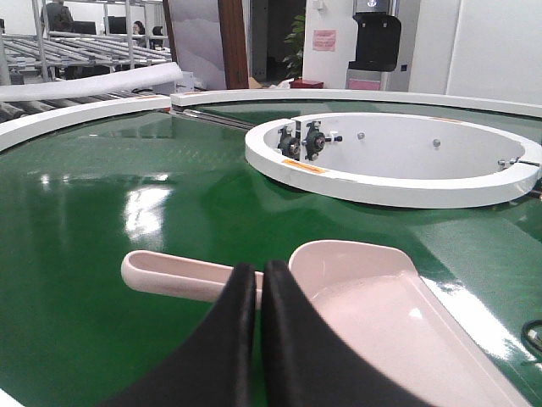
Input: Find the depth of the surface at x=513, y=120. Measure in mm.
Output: 1348
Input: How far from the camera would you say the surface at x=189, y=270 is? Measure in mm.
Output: 305
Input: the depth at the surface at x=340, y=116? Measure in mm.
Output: 1151
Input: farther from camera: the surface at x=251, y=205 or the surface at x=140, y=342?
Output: surface at x=251, y=205
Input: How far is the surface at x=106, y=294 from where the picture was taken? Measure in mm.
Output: 411
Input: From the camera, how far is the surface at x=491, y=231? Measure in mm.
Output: 561
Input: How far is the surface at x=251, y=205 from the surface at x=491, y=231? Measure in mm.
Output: 331
